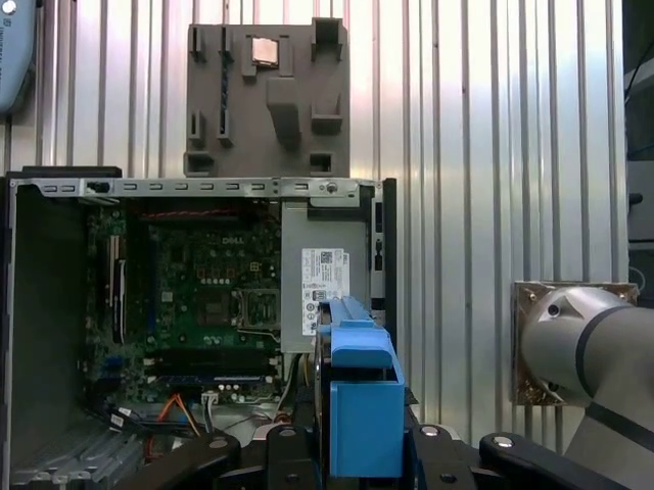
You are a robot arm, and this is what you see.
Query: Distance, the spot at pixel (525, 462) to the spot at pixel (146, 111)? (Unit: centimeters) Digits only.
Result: 56.3
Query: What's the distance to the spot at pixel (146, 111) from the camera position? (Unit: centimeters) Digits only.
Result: 52.6
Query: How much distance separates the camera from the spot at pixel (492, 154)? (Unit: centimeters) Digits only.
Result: 53.6
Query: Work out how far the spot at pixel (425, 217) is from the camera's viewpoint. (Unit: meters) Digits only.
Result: 0.531
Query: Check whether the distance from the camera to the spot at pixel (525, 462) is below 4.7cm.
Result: No.
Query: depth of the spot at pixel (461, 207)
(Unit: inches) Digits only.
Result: 21.0
